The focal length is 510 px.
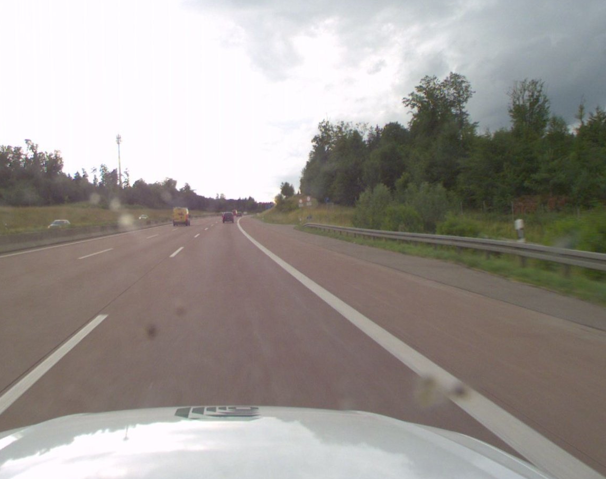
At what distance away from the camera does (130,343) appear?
603 centimetres

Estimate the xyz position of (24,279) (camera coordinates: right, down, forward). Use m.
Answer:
(-7.08, 1.03, 11.97)

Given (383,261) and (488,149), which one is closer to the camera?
(383,261)

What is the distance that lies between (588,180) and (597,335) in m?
46.9

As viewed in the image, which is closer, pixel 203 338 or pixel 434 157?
pixel 203 338

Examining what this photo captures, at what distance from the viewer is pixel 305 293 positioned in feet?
33.6

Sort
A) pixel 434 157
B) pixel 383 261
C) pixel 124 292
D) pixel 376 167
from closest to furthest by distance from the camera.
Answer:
1. pixel 124 292
2. pixel 383 261
3. pixel 434 157
4. pixel 376 167

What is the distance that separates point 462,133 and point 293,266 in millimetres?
58546

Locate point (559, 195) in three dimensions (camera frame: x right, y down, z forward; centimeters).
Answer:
(2202, -402, 5045)

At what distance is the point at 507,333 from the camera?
7066 mm

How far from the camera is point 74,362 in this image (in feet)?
16.7

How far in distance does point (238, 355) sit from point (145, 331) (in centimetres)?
166

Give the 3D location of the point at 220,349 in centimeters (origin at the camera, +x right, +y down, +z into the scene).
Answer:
(-101, 126, 599)

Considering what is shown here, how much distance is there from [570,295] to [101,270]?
36.6 feet

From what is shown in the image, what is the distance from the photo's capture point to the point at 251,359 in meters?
5.36

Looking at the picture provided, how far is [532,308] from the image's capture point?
8.95 meters

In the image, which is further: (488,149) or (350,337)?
(488,149)

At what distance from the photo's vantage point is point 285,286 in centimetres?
1120

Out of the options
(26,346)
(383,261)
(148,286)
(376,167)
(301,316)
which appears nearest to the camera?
(26,346)

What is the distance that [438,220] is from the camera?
30589mm

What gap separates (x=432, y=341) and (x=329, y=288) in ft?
14.6

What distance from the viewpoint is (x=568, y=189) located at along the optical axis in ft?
171

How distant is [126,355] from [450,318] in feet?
15.6
